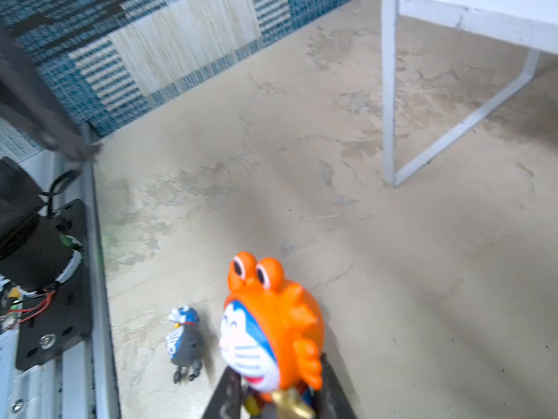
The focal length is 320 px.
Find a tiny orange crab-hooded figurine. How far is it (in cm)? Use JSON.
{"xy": [271, 332], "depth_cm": 7.6}
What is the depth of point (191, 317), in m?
0.267
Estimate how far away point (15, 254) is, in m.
0.302
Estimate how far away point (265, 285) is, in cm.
8.2
